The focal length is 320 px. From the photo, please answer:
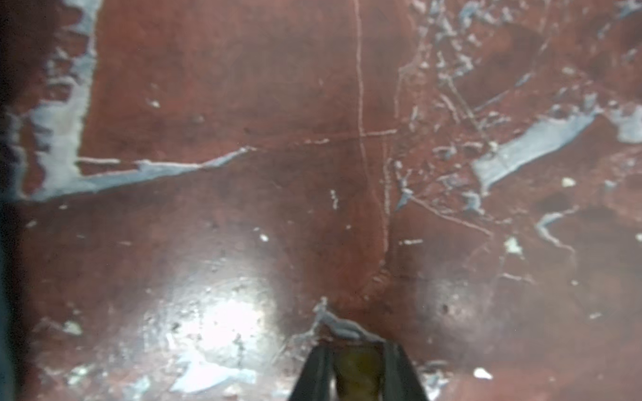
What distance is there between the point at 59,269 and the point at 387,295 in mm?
94

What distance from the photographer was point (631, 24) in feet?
0.23

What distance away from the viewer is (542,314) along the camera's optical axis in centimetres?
9.2

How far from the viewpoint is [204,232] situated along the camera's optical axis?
93mm

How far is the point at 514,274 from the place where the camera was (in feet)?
0.29

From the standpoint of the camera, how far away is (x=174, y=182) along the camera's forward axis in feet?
0.30

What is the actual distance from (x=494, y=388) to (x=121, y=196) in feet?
0.40

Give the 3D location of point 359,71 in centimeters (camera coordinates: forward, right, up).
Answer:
(7.9, 1.0, 3.1)

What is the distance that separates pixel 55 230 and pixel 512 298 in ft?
0.43

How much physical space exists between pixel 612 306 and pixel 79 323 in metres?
0.16

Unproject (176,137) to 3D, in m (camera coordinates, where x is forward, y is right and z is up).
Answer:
(0.087, -0.037, 0.016)

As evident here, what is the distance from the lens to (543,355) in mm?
95

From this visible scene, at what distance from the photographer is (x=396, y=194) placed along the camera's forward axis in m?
0.09

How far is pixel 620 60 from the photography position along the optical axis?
72mm

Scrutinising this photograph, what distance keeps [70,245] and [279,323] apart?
6.1 centimetres

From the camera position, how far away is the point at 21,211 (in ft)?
0.31

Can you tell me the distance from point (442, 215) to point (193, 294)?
0.245 ft

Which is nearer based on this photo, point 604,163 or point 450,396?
point 604,163

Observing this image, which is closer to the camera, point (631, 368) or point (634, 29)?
point (634, 29)

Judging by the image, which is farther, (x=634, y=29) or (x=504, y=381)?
(x=504, y=381)

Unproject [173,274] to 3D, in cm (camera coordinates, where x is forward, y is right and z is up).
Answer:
(9.8, -4.1, -1.9)
